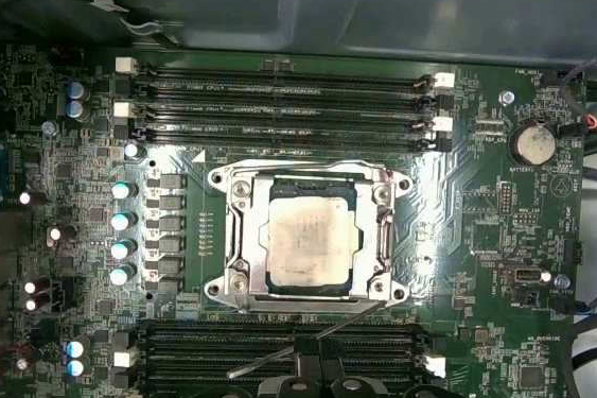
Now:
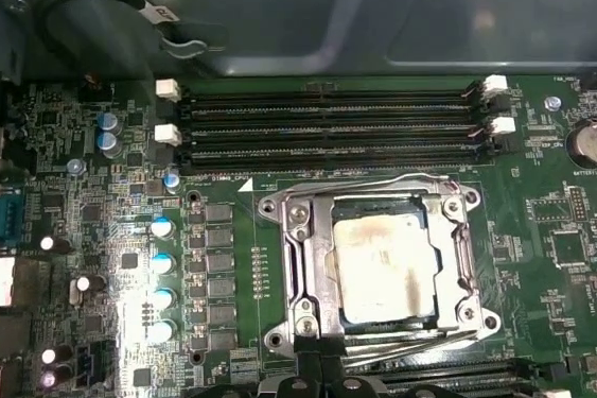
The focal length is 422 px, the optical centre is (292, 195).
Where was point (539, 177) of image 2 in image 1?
[475, 170]
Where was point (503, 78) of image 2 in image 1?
[451, 75]
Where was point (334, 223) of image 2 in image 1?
[271, 199]
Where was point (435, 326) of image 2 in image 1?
[347, 294]
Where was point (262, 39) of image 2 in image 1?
[216, 22]
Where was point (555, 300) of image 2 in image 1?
[461, 281]
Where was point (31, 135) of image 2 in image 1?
[10, 94]
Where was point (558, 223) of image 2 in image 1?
[482, 214]
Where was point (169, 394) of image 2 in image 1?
[126, 321]
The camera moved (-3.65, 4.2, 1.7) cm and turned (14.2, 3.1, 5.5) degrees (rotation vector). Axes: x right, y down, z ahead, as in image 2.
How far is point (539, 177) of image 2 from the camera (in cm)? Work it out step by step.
Match in image 1: (475, 170)
Lens distortion: small
Corrected for the turn = (475, 170) rotated by (-14.2, -3.1, -5.5) degrees = (452, 258)
Shift in x = 452 − 539 = -87 px
Pixels from centre = 452 − 292 = 160 px
Depth = (focal length × move right − pixels from centre × move ahead) ÷ shift = (422 × (-3.65) − 160 × 1.7) ÷ (-87) = (-1540.3 − 272) ÷ (-87) = -1812.3 ÷ (-87) = 20.8 cm
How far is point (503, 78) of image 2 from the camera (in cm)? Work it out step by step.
Match in image 1: (451, 75)
Lens distortion: small
Corrected for the turn = (451, 75) rotated by (-14.2, -3.1, -5.5) degrees = (413, 171)
Shift in y = 171 − 78 = 93 px
Pixels from centre = 171 − 195 = -24 px
Depth = (focal length × move down − pixels from centre × move ahead) ÷ shift = (422 × 4.2 − (-24) × 1.7) ÷ 93 = (1772.4 − (-40.8)) ÷ 93 = 1813.2 ÷ 93 = 19.5 cm
